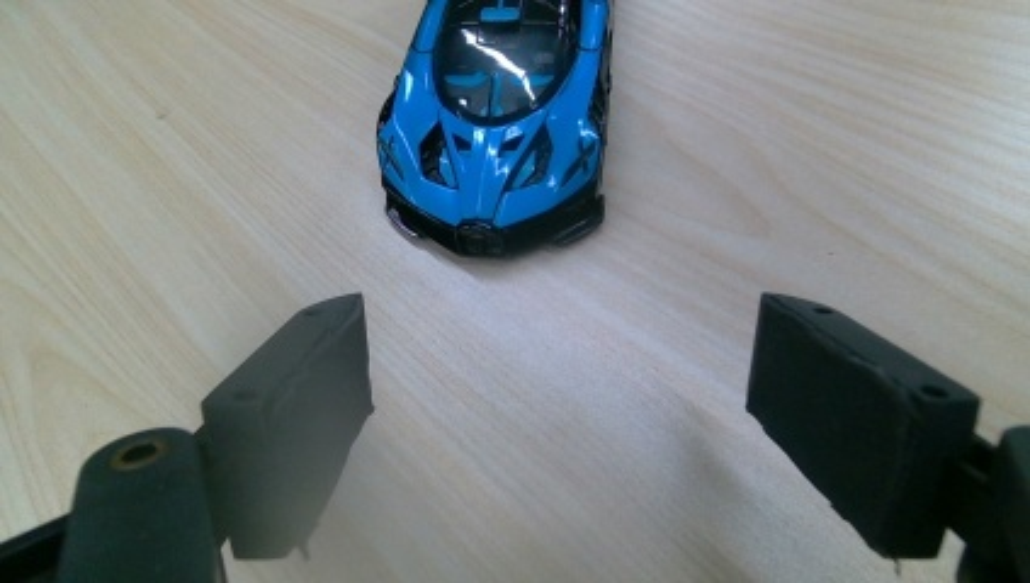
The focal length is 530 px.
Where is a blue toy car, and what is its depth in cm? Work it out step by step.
Location: (491, 125)
Edge pixels: (377, 127), (603, 127)
Span in the image = 603 - 377 = 226 px
Physical span ≈ 6.5 cm
Depth = focal length × physical span / span in the image = 530 × 6.5 / 226 = 15.2 cm
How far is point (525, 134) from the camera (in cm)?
14.9
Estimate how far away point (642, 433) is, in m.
0.131
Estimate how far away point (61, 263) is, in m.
0.177
